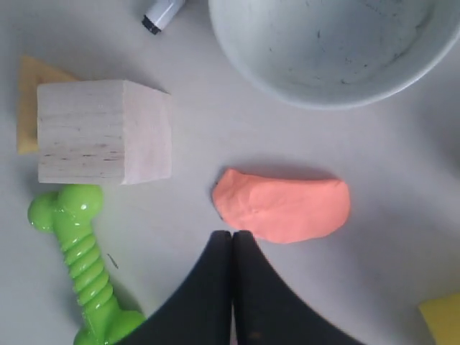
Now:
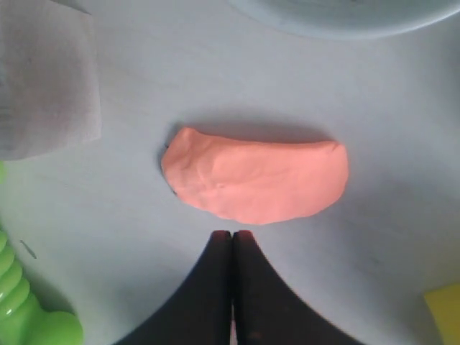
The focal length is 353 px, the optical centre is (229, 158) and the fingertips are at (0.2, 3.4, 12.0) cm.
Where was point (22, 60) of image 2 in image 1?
[132, 123]
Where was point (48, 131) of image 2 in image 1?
[141, 168]
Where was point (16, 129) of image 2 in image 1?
[127, 165]
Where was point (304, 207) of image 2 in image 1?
[317, 229]
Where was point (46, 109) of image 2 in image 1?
[141, 154]
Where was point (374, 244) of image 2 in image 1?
[374, 261]
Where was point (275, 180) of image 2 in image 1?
[294, 207]
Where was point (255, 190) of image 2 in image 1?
[280, 215]
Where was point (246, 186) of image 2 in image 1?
[274, 211]
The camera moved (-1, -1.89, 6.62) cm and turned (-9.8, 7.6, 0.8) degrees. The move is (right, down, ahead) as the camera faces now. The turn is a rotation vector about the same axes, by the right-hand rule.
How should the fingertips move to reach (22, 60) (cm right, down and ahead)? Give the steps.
In image 1: (132, 123)
Lens distortion: small
Corrected for the turn = (132, 123) rotated by (9.8, -7.6, -0.8) degrees = (74, 59)
Disparity in x = 74 − 22 = 52 px
Pixels from centre = 74 − 229 = -155 px
Depth = (focal length × move right − pixels from centre × move ahead) ÷ disparity = (353 × (-1) − (-155) × 6.62) ÷ 52 = (-353 − (-1026.1)) ÷ 52 = 673.1 ÷ 52 = 12.9 cm
Right of the camera = (x − centre x) × depth ÷ focal length = (22 − 229) × 12.9 ÷ 353 = -7.6 cm
Down from the camera = (y − centre y) × depth ÷ focal length = (60 − 158) × 12.9 ÷ 353 = -3.6 cm
Offset = (right, down, depth) − fingertips = (-7.6, -3.6, 12.9) − (0.2, 3.4, 12.0) = (-7.8, -7.0, 0.9) cm
Would the fingertips close on that exact spot? no
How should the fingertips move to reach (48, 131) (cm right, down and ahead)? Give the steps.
In image 1: (141, 168)
Lens distortion: small
Corrected for the turn = (141, 168) rotated by (9.8, -7.6, -0.8) degrees = (88, 108)
Disparity in x = 88 − 48 = 40 px
Pixels from centre = 88 − 229 = -141 px
Depth = (focal length × move right − pixels from centre × move ahead) ÷ disparity = (353 × (-1) − (-141) × 6.62) ÷ 40 = (-353 − (-933.42)) ÷ 40 = 580.42 ÷ 40 = 14.5 cm
Right of the camera = (x − centre x) × depth ÷ focal length = (48 − 229) × 14.5 ÷ 353 = -7.4 cm
Down from the camera = (y − centre y) × depth ÷ focal length = (131 − 158) × 14.5 ÷ 353 = -1.1 cm
Offset = (right, down, depth) − fingertips = (-7.4, -1.1, 14.5) − (0.2, 3.4, 12.0) = (-7.6, -4.5, 2.5) cm
Would the fingertips close on that exact spot? no
